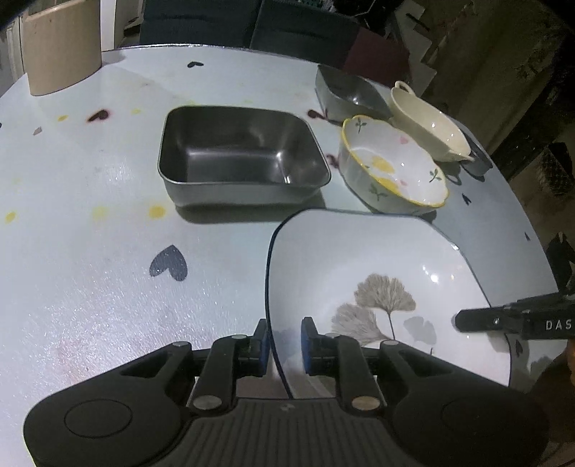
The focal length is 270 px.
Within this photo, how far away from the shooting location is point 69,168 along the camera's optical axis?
0.580ft

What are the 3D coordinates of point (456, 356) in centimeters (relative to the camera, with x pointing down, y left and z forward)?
(7.1, -12.7, 16.4)

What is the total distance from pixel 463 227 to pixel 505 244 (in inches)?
5.32

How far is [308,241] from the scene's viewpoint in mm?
164

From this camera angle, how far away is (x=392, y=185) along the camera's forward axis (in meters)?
0.283

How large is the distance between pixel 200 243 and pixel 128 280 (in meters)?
0.059

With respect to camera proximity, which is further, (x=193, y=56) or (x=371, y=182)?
(x=193, y=56)

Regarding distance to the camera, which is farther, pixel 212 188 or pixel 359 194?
pixel 359 194

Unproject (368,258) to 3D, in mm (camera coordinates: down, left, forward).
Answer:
(-3, -59, 187)

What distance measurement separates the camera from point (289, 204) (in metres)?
0.223

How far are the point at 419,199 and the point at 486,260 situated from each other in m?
0.138

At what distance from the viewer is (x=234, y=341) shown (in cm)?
10.2

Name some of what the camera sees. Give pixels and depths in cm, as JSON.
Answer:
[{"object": "square steel tray", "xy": [240, 158], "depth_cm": 23.9}, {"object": "table", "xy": [90, 272], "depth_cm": 14.9}, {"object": "white leaf-printed plate", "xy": [377, 272], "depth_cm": 18.8}, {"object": "yellow-rimmed flowered bowl", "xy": [391, 168], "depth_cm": 29.9}]

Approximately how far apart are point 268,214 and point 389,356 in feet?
0.528

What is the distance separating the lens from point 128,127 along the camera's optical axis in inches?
8.65

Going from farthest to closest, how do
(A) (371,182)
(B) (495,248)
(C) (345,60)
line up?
(C) (345,60)
(B) (495,248)
(A) (371,182)

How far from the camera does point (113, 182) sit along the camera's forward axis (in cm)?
18.6

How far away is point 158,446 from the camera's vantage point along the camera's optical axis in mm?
39
